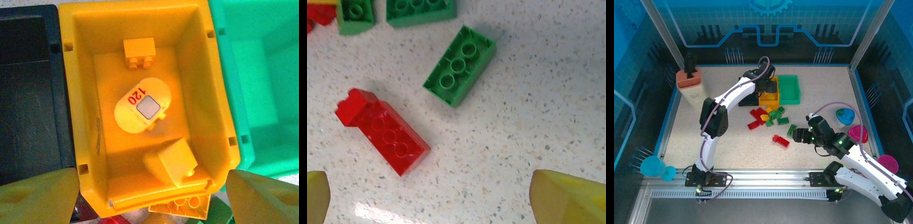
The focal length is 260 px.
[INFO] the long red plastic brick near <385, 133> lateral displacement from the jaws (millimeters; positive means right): -36
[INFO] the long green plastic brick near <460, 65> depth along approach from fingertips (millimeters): 144
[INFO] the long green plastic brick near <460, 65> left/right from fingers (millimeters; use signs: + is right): +29
